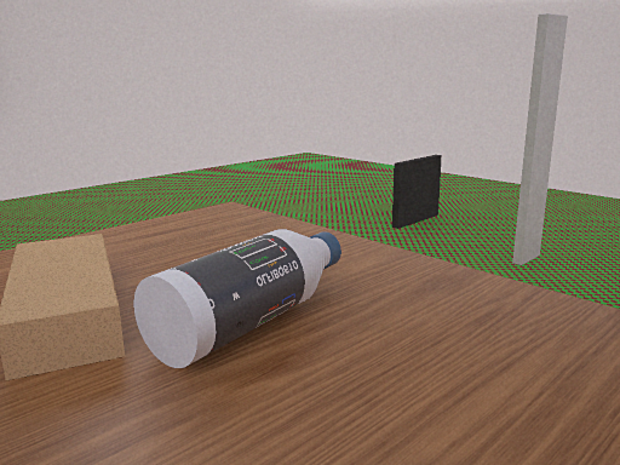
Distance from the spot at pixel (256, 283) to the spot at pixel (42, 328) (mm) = 132
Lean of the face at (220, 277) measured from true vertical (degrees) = 52
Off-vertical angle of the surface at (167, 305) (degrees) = 0
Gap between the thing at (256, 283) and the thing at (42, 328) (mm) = 9
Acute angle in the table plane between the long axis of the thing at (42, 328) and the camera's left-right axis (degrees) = 67
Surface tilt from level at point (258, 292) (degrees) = 75
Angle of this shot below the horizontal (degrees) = 17
